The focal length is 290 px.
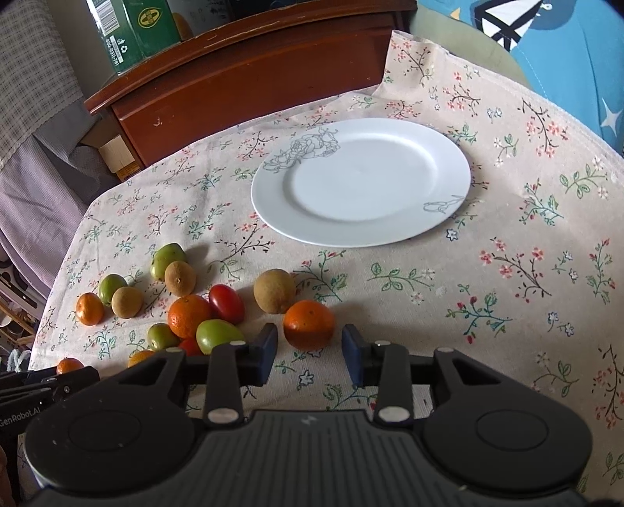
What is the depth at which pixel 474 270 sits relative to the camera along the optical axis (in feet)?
0.58

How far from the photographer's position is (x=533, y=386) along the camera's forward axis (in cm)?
11.8

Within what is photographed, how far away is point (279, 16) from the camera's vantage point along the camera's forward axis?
26.5 cm

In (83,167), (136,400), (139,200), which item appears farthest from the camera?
(83,167)

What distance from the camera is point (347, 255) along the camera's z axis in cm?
20.7

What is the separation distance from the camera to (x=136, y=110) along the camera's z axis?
0.34m

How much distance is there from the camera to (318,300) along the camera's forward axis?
19.5cm

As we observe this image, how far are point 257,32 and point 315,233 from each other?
28.4 cm

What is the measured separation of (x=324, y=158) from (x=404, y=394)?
27.3cm

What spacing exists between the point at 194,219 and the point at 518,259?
0.983 ft

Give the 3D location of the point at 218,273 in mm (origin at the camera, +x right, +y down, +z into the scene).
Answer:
(-74, 9, 233)

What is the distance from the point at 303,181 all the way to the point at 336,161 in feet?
0.14

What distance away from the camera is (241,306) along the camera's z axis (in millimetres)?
196

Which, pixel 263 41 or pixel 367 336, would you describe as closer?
pixel 367 336

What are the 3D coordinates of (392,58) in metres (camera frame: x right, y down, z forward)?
(0.113, -0.271, 0.305)

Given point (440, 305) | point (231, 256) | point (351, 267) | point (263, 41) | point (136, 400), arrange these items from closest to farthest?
1. point (136, 400)
2. point (440, 305)
3. point (351, 267)
4. point (231, 256)
5. point (263, 41)

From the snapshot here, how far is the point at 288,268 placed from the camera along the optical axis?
0.22 meters

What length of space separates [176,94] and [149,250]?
0.23m

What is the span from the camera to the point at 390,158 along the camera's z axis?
271mm

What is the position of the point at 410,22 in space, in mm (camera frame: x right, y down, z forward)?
(148, -348, 293)

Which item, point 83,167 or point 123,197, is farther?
point 83,167

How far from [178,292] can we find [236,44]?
1.049 ft
